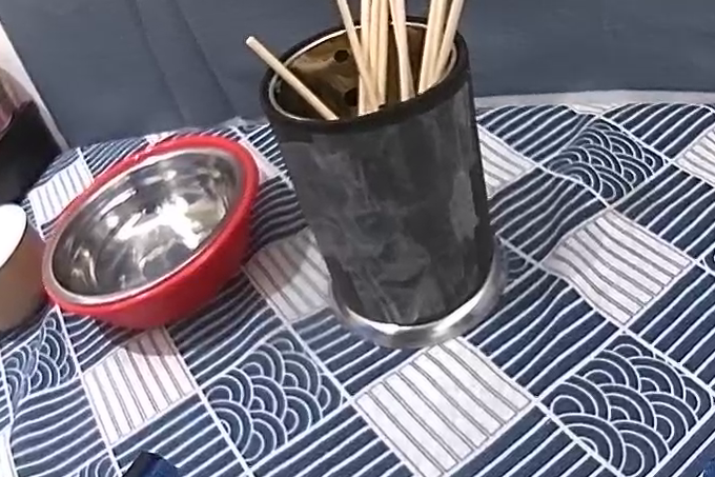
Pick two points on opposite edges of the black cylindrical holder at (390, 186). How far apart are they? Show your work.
Physical size ≈ 9.7 cm
Opposite edges: (305, 217), (484, 183)
Size in the image = √((484 − 305)² + (217 − 183)²) = 182 px
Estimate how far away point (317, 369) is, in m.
0.391
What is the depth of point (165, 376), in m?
0.409
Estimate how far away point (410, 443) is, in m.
0.350
